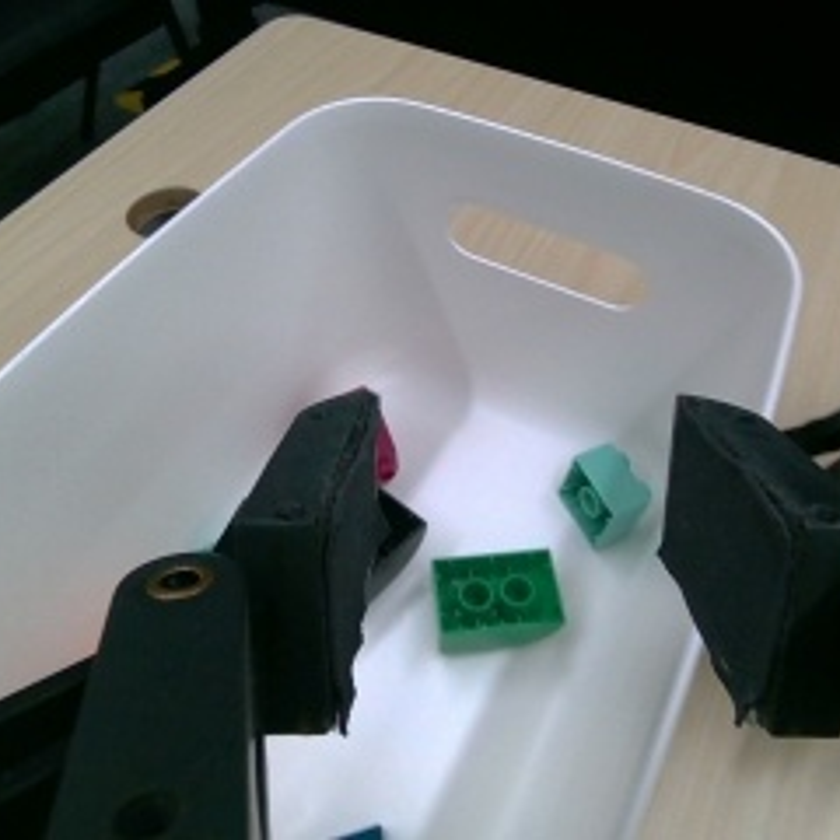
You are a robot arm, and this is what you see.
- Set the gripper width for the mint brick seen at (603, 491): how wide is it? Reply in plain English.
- The mint brick seen at (603, 491): about 3.2 centimetres.
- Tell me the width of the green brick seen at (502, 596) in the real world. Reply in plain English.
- Probably around 4.6 centimetres.
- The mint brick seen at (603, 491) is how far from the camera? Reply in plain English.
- 30.9 centimetres, roughly.
